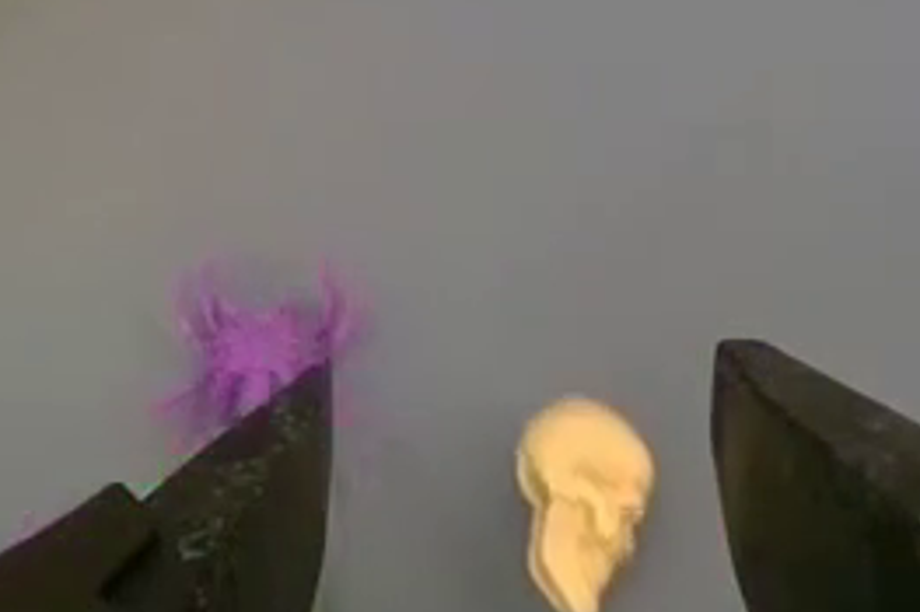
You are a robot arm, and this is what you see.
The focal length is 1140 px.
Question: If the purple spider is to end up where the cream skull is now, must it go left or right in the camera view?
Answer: Right.

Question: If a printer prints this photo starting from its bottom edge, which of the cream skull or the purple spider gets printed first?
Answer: The cream skull.

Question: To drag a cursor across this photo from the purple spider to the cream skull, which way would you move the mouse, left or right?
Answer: Right.

